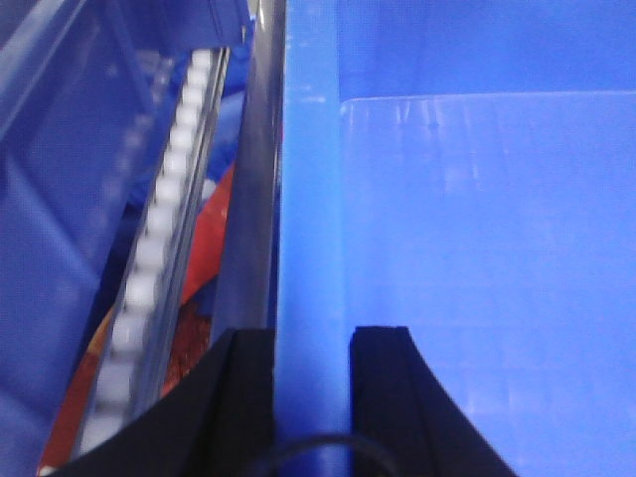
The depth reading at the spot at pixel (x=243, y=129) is 37.7 cm.
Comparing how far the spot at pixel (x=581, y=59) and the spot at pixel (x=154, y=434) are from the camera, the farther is the spot at pixel (x=581, y=59).
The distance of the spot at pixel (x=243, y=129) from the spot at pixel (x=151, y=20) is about 18.7 cm.
